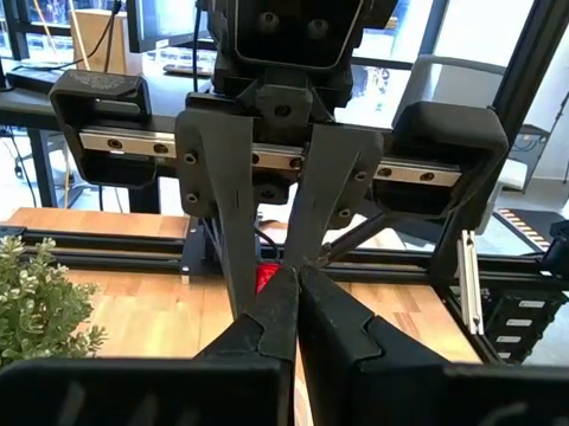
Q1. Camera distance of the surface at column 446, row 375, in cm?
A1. 3.5 centimetres

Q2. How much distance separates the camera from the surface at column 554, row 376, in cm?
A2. 3.5 centimetres

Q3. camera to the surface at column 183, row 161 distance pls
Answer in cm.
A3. 16.3 centimetres

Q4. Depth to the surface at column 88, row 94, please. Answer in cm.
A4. 14.9 centimetres

